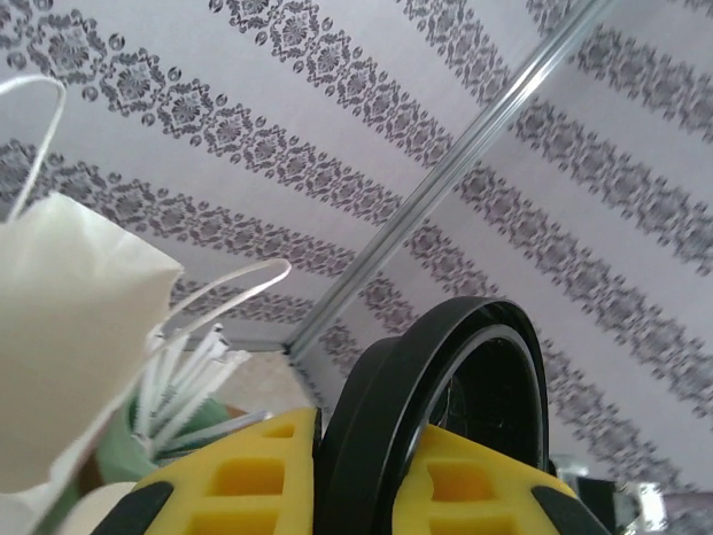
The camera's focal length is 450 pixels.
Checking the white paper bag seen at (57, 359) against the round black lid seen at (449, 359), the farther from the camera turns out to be the white paper bag.
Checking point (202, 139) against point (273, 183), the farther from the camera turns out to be point (273, 183).
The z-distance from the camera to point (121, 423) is 0.36 m.
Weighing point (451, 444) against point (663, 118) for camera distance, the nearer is point (451, 444).
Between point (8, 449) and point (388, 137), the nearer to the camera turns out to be point (8, 449).
